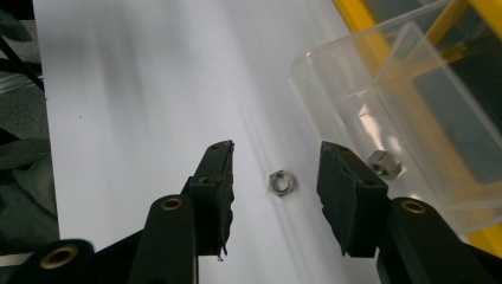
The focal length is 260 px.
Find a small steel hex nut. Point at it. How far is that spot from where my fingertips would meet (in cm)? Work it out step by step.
Where the fingertips would meet: at (271, 156), depth ≈ 11.2 cm
Small steel hex nut: at (282, 182), depth ≈ 23.2 cm
Ahead = object depth - fingertip depth = 23.2 - 11.2 = 12.0 cm
Right of the fingertips ≈ 2.0 cm
Down from the fingertips ≈ 3.0 cm
Distance = sqrt(ahead^2 + right^2 + down^2) = sqrt(12.0^2 + 2.0^2 + 3.0^2) = 12.5 cm
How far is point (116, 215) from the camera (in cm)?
23.9
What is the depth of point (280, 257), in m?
0.21
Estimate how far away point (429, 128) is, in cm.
19.6
